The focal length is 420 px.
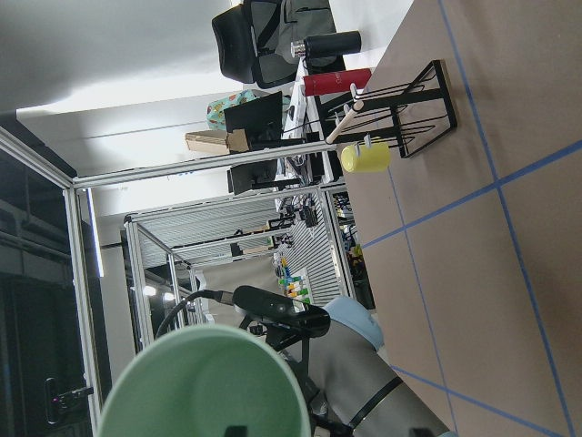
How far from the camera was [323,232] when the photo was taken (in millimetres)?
2185

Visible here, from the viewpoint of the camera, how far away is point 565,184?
543 mm

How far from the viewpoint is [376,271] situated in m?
1.354

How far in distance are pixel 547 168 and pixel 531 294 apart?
0.201m

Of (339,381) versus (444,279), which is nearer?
(339,381)

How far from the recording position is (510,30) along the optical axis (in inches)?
23.00

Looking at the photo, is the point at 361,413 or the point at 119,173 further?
the point at 119,173

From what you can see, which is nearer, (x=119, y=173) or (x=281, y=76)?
(x=119, y=173)

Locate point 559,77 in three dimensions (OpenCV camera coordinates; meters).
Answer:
(0.334, -0.173, 0.519)

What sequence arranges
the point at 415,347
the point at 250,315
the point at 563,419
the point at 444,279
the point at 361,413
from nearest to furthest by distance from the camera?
the point at 250,315 → the point at 361,413 → the point at 563,419 → the point at 444,279 → the point at 415,347

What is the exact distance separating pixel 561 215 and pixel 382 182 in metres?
0.616

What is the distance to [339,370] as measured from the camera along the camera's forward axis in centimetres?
45.9

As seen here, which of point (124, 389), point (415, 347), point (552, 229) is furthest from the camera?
point (415, 347)

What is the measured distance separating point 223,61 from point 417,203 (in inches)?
72.70

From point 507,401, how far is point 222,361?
28.26 inches

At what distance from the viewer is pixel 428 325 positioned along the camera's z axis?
40.91 inches

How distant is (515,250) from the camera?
664 mm

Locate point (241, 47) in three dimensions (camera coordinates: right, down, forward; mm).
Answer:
(-287, -973, 2415)

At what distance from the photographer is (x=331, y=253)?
6.855 ft

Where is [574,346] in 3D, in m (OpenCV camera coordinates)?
(0.392, 0.179, 0.578)

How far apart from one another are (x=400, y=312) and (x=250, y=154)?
2.389 ft

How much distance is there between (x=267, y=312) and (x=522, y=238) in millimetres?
461

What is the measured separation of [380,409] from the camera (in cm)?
43.1
